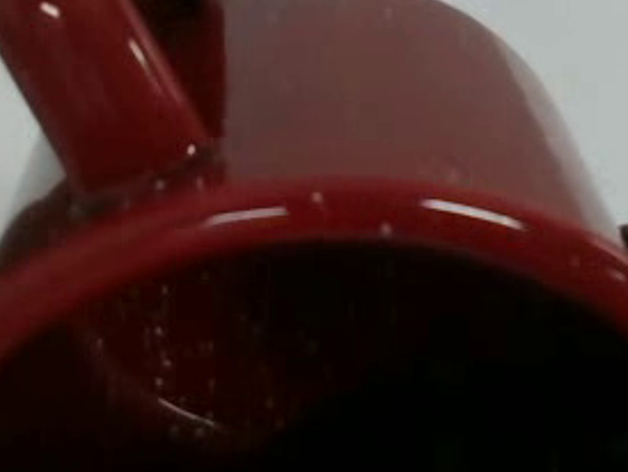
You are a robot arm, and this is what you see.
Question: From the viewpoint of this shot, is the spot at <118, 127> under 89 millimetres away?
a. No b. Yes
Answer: a.

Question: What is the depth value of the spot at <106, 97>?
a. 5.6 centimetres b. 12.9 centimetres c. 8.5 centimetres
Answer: b.

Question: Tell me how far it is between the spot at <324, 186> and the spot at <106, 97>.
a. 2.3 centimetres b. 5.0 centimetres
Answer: a.

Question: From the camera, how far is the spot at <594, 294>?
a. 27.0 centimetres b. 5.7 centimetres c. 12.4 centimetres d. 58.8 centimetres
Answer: c.

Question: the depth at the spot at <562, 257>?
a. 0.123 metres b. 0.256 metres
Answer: a.

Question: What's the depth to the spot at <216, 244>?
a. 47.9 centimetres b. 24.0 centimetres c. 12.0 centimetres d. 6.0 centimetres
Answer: c.

